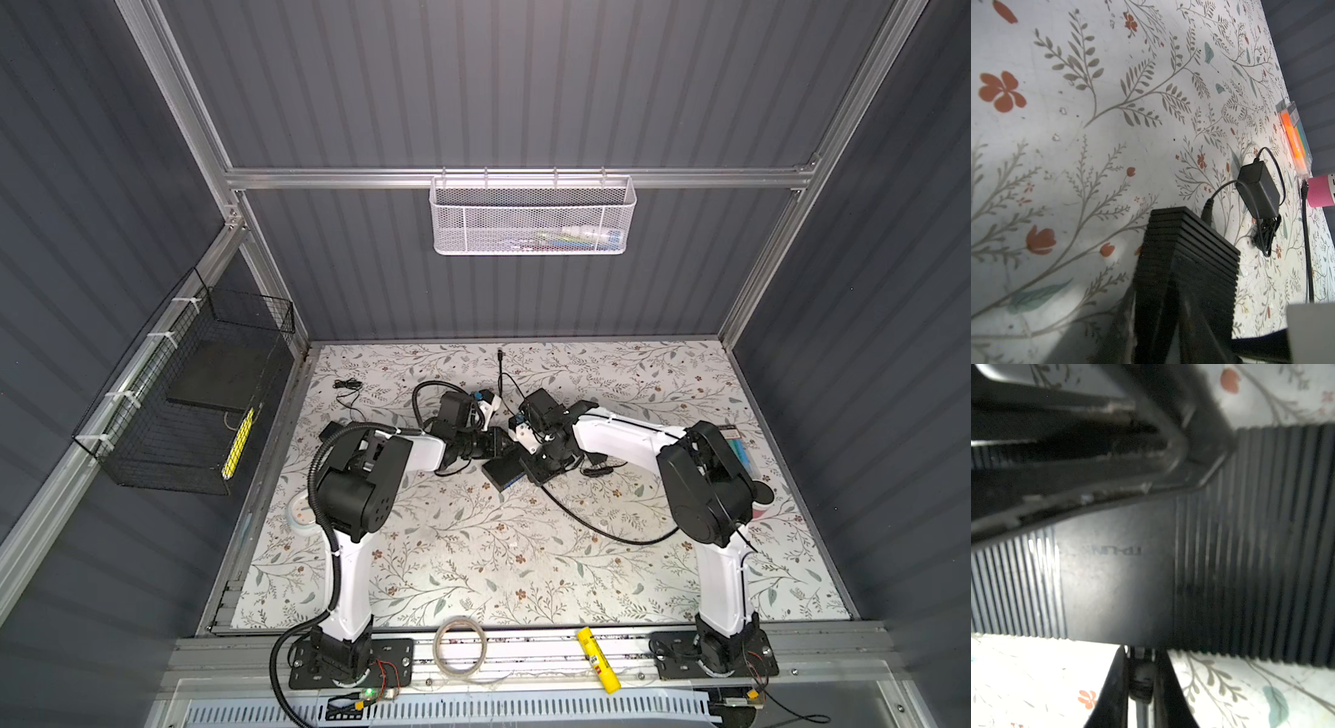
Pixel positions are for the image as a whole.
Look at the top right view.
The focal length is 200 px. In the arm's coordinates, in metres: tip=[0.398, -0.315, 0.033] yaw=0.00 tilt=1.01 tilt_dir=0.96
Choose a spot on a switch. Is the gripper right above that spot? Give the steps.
Switch: pixel (1187, 252)
Where the gripper would land: (1155, 300)
Offset right in the picture: about 0.019 m
Offset up in the picture: about 0.019 m
Picture right, in the arm's axes = (cos(yaw), sin(yaw)) = (cos(0.00), sin(0.00)) = (1.000, 0.000)
Picture up, in the arm's axes = (-sin(yaw), cos(yaw)) = (0.000, 1.000)
Move = offset right * picture right + offset up * picture up = 0.019 * (1.000, 0.000) + 0.019 * (0.000, 1.000) = (0.019, 0.019) m
Target = tip + move = (0.398, -0.315) + (0.019, 0.019) = (0.417, -0.296) m
Distance to move = sqrt(0.019^2 + 0.019^2) = 0.027 m
Lined up (within 0.02 m)? 0.027 >= 0.02, so no
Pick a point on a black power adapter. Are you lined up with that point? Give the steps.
Black power adapter: pixel (1260, 189)
Where the gripper would land: (1155, 300)
Offset right in the picture: about 0.140 m
Offset up in the picture: about 0.074 m
Picture right, in the arm's axes = (cos(yaw), sin(yaw)) = (cos(0.00), sin(0.00)) = (1.000, 0.000)
Picture up, in the arm's axes = (-sin(yaw), cos(yaw)) = (0.000, 1.000)
Move = offset right * picture right + offset up * picture up = 0.140 * (1.000, 0.000) + 0.074 * (0.000, 1.000) = (0.140, 0.074) m
Target = tip + move = (0.398, -0.315) + (0.140, 0.074) = (0.538, -0.241) m
Distance to move = sqrt(0.140^2 + 0.074^2) = 0.158 m
Lined up (within 0.02 m)? 0.158 >= 0.02, so no
